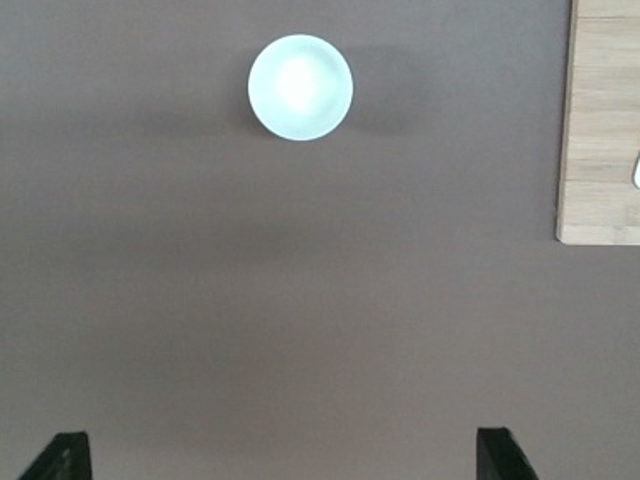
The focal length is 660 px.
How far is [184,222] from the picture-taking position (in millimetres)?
590

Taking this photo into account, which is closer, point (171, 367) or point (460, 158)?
point (460, 158)

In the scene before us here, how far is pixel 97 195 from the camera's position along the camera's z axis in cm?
59.0

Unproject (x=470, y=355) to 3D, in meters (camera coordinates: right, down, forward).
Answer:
(0.137, 0.105, 0.600)

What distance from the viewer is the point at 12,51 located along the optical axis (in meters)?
0.562

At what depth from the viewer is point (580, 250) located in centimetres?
56.7

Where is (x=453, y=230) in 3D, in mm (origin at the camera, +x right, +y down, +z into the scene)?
(117, -9, 571)

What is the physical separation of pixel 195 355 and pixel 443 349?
231 mm

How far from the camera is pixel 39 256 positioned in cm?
61.0

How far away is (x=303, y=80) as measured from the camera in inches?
19.37

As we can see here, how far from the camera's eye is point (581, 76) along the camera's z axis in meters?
0.518

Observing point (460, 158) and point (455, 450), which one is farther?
point (455, 450)

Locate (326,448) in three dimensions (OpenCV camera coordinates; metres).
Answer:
(0.006, 0.199, 0.637)

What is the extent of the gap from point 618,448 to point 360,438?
239 mm

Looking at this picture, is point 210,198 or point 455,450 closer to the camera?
point 210,198

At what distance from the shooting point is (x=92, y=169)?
584 mm

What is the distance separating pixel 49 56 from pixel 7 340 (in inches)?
10.80

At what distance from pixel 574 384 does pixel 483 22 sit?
33.3 cm

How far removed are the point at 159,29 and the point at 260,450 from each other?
401 mm

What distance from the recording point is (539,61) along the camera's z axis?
528 millimetres

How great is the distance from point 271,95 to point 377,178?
0.407 ft

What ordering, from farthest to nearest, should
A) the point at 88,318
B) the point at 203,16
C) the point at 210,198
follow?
the point at 88,318 → the point at 210,198 → the point at 203,16

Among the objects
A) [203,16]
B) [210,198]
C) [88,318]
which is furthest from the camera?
[88,318]
